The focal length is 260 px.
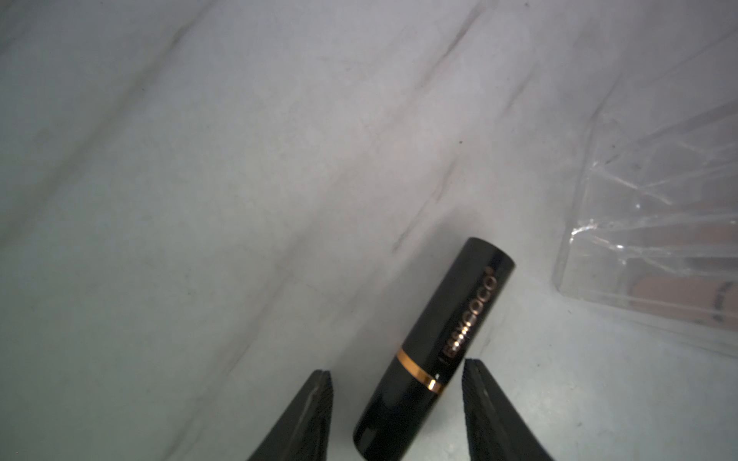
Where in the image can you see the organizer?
(659, 207)

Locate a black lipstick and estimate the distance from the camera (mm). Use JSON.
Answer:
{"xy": [438, 339], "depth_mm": 89}

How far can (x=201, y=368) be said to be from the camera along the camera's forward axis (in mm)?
93

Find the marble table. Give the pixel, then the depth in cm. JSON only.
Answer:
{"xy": [199, 199], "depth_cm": 9.8}

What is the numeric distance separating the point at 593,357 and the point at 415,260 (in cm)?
8.4

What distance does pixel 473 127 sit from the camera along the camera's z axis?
0.112 meters

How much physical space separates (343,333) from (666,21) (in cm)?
20.1

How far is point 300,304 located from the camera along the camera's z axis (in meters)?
0.098

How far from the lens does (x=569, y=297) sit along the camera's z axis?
0.109m

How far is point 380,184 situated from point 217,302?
0.244ft

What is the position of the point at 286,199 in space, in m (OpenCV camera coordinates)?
(-0.037, -0.012, 0.101)

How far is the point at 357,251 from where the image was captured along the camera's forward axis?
103 mm

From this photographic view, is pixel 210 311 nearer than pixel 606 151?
Yes

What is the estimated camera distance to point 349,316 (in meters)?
0.100

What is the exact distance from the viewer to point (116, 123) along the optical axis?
0.316ft

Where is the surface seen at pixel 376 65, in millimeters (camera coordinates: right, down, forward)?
(-2, -66, 109)

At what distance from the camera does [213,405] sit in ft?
0.302

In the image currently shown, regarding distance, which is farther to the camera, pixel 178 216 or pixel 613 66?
pixel 613 66

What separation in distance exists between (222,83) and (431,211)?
0.314ft

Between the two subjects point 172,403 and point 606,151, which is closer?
point 172,403
